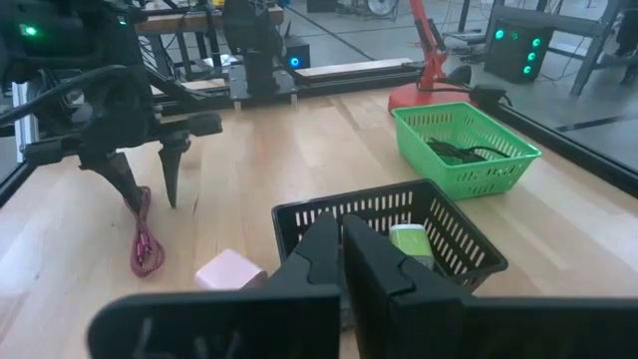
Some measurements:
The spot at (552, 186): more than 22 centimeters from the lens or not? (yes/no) Yes
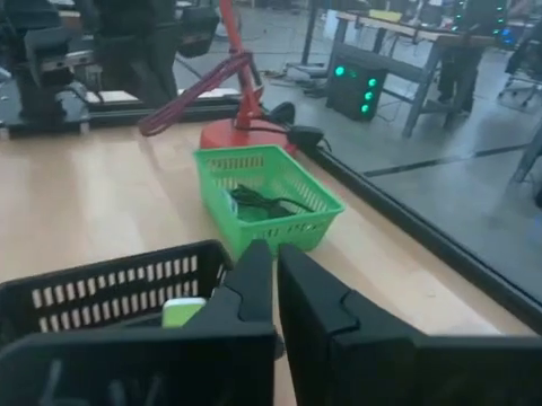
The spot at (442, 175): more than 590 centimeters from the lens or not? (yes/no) No
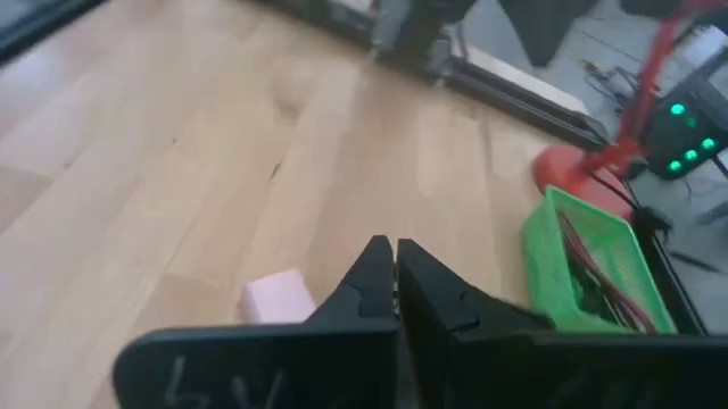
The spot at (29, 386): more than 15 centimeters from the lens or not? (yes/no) Yes
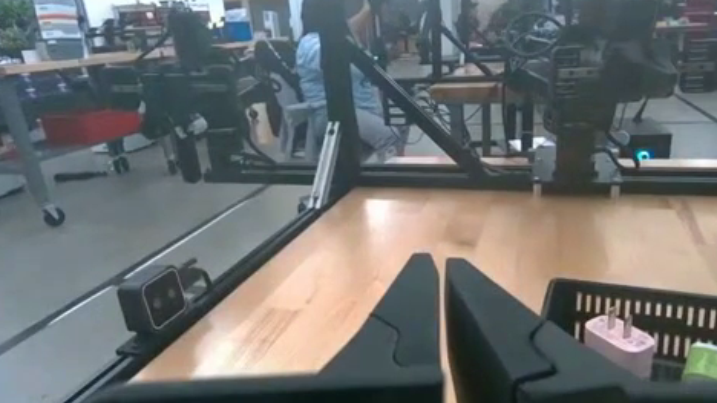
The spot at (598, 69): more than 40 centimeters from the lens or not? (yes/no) Yes
